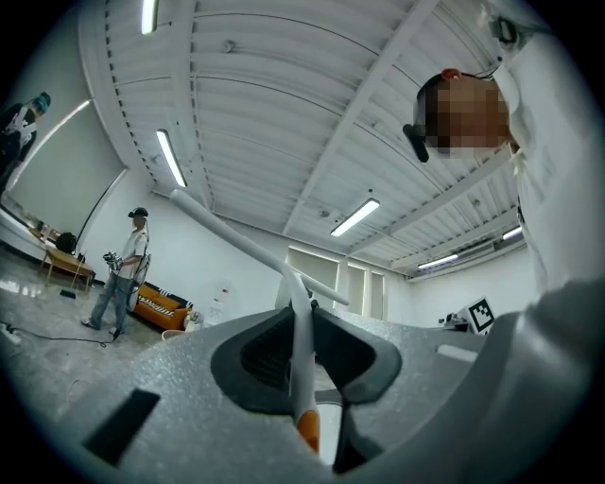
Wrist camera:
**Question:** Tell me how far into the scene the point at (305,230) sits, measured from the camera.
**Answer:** Approximately 3.43 m

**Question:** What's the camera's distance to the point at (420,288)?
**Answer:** Approximately 4.30 m

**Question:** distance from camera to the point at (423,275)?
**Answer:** Approximately 4.09 m

